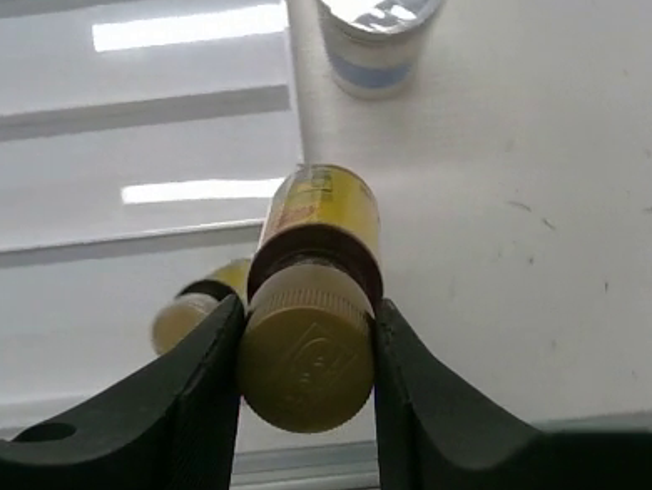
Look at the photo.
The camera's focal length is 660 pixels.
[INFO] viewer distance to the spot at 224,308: 5.3 in
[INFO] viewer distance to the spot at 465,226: 16.5 in
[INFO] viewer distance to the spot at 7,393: 16.9 in
